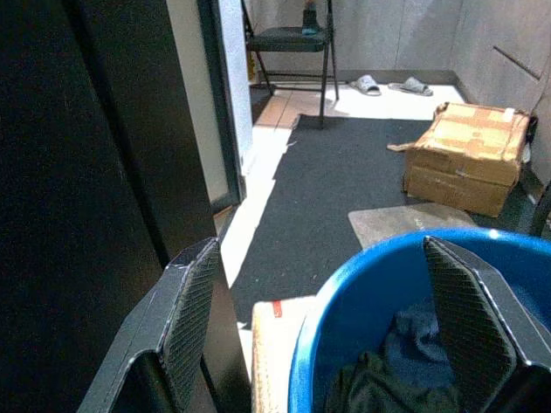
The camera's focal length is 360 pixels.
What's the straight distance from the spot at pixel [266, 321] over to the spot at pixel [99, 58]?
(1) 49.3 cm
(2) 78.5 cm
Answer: (1)
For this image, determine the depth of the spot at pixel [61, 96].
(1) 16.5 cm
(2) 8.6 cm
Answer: (1)
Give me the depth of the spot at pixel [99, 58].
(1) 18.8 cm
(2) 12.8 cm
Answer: (1)
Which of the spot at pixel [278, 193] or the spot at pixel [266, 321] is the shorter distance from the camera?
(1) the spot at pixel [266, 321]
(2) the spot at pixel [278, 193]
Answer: (1)
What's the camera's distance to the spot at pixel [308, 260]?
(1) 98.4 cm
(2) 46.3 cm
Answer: (1)
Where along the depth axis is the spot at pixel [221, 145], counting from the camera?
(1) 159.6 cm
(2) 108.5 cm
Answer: (2)
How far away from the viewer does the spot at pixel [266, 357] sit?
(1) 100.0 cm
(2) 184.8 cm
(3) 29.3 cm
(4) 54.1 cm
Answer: (4)
